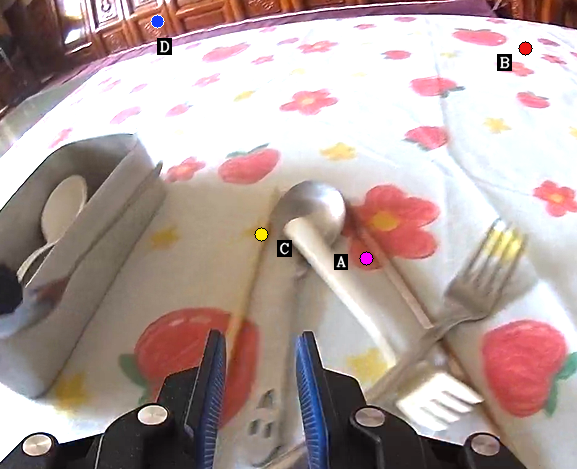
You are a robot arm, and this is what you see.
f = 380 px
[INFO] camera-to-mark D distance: 128 cm
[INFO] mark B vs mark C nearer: mark C
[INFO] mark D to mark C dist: 143 cm
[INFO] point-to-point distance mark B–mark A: 40 cm
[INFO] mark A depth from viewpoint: 21 cm
